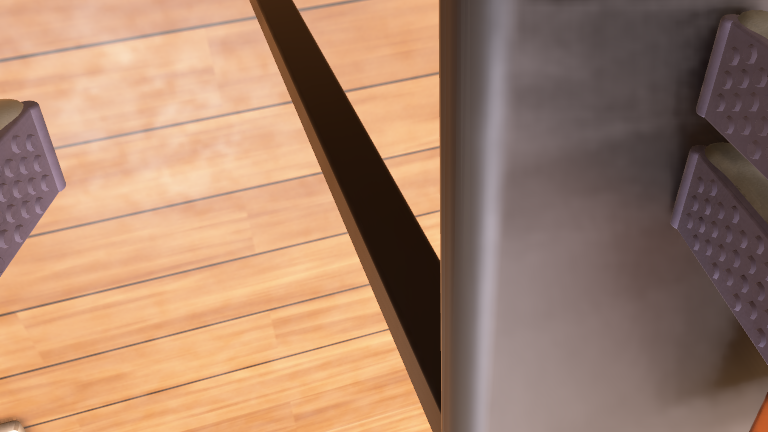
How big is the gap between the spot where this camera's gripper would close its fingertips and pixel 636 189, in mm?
53

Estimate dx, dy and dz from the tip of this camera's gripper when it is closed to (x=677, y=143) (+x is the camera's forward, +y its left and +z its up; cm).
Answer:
(0.1, -5.8, -0.2)

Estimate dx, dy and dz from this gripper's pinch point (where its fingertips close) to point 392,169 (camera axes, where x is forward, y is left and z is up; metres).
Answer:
(0.966, -0.015, 0.059)

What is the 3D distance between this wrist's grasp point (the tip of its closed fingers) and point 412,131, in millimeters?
943

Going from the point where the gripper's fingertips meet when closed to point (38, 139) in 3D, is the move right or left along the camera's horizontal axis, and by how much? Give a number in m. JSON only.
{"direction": "left", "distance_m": 0.061}

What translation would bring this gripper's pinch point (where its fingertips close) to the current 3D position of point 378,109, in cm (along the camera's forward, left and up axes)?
(89.3, 0.7, 14.3)

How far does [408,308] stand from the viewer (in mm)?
295

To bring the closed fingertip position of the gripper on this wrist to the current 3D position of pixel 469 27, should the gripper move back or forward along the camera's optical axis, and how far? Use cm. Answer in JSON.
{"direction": "back", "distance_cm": 2.3}

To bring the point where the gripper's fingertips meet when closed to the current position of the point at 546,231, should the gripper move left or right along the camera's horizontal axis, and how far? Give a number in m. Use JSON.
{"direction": "right", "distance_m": 0.033}

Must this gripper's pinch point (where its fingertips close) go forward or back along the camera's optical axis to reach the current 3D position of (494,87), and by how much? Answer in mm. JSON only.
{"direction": "back", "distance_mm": 18}

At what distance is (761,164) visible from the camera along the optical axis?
0.108m

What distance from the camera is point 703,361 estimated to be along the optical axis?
0.182 meters

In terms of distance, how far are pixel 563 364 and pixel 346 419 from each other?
1.347 meters

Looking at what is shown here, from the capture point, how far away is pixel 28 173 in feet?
0.393

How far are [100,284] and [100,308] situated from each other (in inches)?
1.97

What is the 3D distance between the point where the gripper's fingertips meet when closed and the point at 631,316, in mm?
77

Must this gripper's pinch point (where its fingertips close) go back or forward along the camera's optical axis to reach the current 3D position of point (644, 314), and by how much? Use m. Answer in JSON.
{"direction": "forward", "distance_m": 0.032}

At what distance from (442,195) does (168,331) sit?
1.104m

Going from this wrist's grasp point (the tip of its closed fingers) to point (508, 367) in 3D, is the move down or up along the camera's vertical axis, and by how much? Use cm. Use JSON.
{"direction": "down", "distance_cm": 5.0}

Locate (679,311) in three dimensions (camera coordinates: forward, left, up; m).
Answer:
(0.165, -0.071, -0.023)
